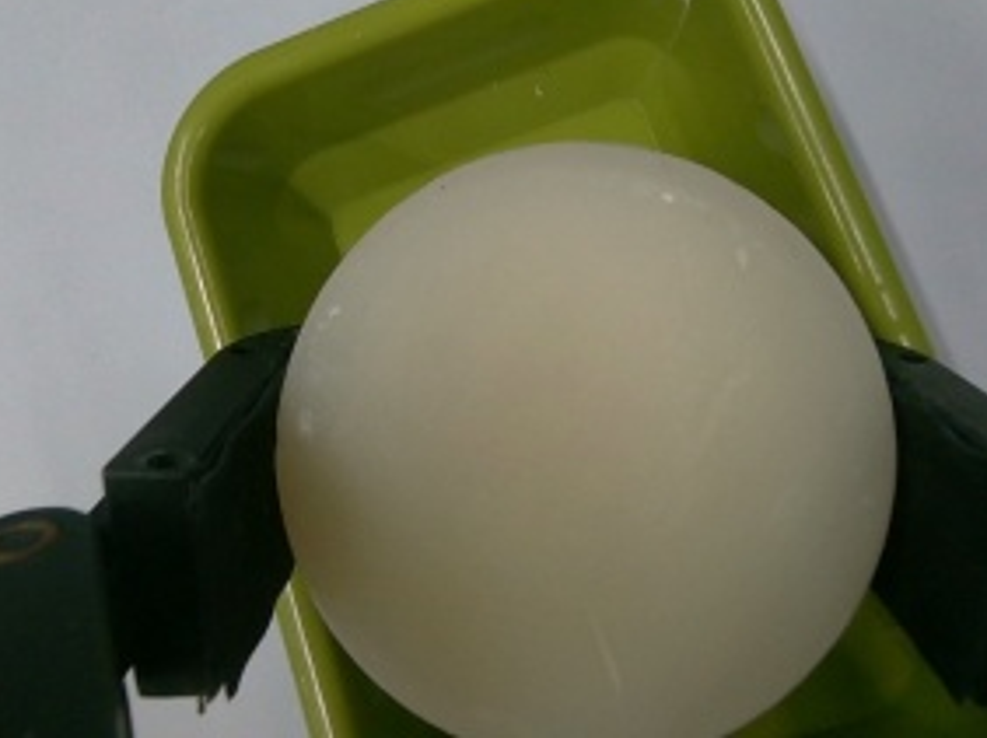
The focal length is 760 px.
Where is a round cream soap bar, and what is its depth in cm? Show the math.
Location: (589, 466)
Opposite edges: (281, 440), (890, 440)
Size in pixels = 890 - 281 = 609 px
Actual size ≈ 6.3 cm
Distance = focal length · actual size / size in pixels = 760 · 6.3 / 609 = 7.9 cm
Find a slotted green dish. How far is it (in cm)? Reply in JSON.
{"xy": [607, 36], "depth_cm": 12.0}
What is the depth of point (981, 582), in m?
0.068
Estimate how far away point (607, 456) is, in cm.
7.2
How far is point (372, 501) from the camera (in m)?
0.076
